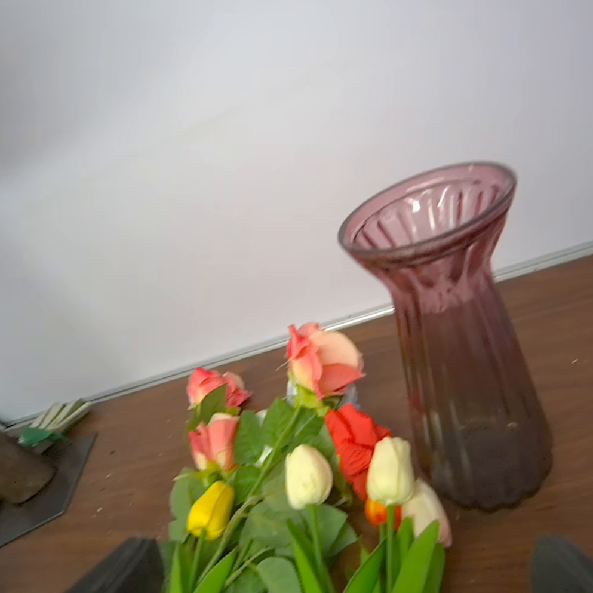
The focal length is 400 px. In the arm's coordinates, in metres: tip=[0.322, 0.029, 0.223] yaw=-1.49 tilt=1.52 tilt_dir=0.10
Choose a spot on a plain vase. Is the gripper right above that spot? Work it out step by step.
Plain vase: at (507, 455)
Going straight down, the gripper lands: below the picture
Gap right in the picture ≈ 0.065 m
Gap up in the picture ≈ 0.143 m
Picture right, in the arm's axes = (cos(yaw), sin(yaw)) = (cos(-1.49), sin(-1.49)) = (0.081, -0.997)
Picture up, in the arm's axes = (-sin(yaw), cos(yaw)) = (0.997, 0.081)
Move = gap right × picture right + gap up × picture up = 0.065 × (0.081, -0.997) + 0.143 × (0.997, 0.081) = (0.148, -0.053) m
Target = tip + move = (0.322, 0.029) + (0.148, -0.053) = (0.470, -0.024) m
Length of the move = √(0.148² + (-0.053)²) = 0.157 m
Lined up (within 0.02 m)? 0.157 ≥ 0.02, so no
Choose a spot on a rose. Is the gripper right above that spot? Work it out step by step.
Rose: at (323, 356)
Going straight down, the gripper lands: below the picture
Gap right in the picture ≈ -0.051 m
Gap up in the picture ≈ 0.258 m
Picture right, in the arm's axes = (cos(yaw), sin(yaw)) = (cos(-1.49), sin(-1.49)) = (0.081, -0.997)
Picture up, in the arm's axes = (-sin(yaw), cos(yaw)) = (0.997, 0.081)
Move = gap right × picture right + gap up × picture up = -0.051 × (0.081, -0.997) + 0.258 × (0.997, 0.081) = (0.253, 0.072) m
Target = tip + move = (0.322, 0.029) + (0.253, 0.072) = (0.575, 0.101) m
Length of the move = √(0.253² + 0.072²) = 0.263 m
Lined up (within 0.02 m)? 0.263 ≥ 0.02, so no
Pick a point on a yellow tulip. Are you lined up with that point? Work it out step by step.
Yellow tulip: at (208, 515)
Going straight down, the gripper lands: below the picture
Gap right in the picture ≈ -0.195 m
Gap up in the picture ≈ 0.187 m
Picture right, in the arm's axes = (cos(yaw), sin(yaw)) = (cos(-1.49), sin(-1.49)) = (0.081, -0.997)
Picture up, in the arm's axes = (-sin(yaw), cos(yaw)) = (0.997, 0.081)
Move = gap right × picture right + gap up × picture up = -0.195 × (0.081, -0.997) + 0.187 × (0.997, 0.081) = (0.171, 0.210) m
Target = tip + move = (0.322, 0.029) + (0.171, 0.210) = (0.493, 0.239) m
Length of the move = √(0.171² + 0.210²) = 0.271 m
Lined up (within 0.02 m)? 0.271 ≥ 0.02, so no
